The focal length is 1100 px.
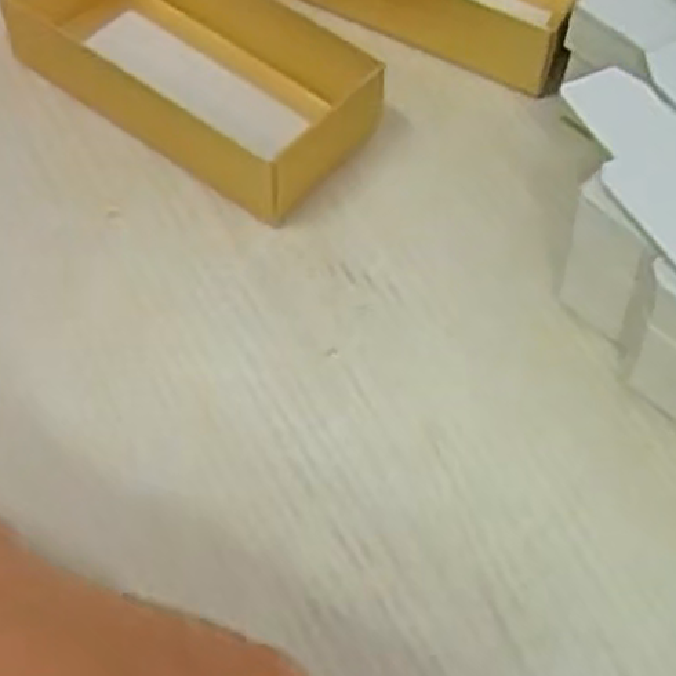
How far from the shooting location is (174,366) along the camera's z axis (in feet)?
1.02

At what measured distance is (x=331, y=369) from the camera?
1.024 ft

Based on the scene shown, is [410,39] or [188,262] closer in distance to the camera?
[188,262]

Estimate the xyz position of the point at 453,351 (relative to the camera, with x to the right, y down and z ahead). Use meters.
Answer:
(0.033, 0.004, 0.318)

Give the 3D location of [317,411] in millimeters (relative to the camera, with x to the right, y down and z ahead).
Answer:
(-5, 20, 306)

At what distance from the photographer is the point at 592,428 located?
0.999 ft

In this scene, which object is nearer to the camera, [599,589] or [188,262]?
[599,589]

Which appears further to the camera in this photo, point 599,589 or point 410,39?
point 410,39

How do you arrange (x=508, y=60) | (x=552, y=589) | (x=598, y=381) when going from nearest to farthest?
(x=552, y=589), (x=598, y=381), (x=508, y=60)

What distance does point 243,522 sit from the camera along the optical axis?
28.8 cm

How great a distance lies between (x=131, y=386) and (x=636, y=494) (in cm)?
14.0

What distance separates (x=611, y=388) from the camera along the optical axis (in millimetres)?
310

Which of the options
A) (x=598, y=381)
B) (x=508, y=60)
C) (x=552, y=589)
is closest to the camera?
(x=552, y=589)

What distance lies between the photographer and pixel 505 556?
11.25 inches

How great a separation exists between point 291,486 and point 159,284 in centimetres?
7.5

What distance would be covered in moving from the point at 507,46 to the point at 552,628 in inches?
7.49

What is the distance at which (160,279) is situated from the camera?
32.7 cm

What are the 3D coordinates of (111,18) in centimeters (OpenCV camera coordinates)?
(-8.1, -11.3, 38.9)

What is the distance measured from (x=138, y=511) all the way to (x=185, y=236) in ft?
0.29

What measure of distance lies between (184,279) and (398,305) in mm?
64

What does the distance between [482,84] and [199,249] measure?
0.388ft

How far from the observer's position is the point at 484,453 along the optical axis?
301mm

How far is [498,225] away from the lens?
33.8cm
